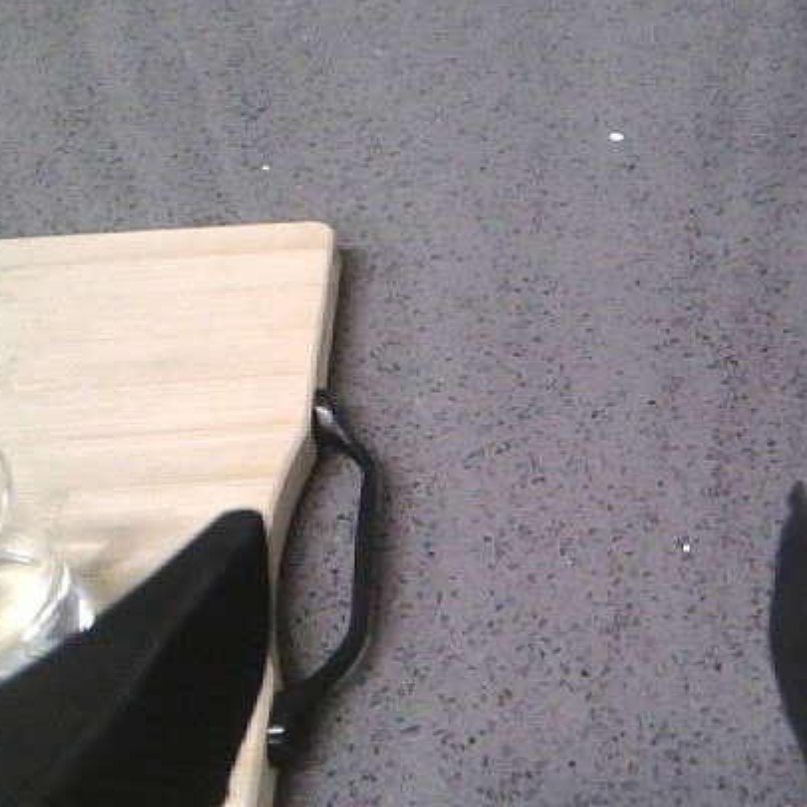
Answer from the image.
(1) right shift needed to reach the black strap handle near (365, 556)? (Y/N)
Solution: N
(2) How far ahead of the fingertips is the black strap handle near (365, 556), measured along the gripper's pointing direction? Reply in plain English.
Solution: Depth-wise, along the approach, the black strap handle near (365, 556) lies in front of the fingers by 13.5 cm.
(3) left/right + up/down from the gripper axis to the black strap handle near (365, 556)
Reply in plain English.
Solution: Aligning the claw with the black strap handle near (365, 556) in the gripper frame takes 4.6 cm to the left and 9.1 cm down.
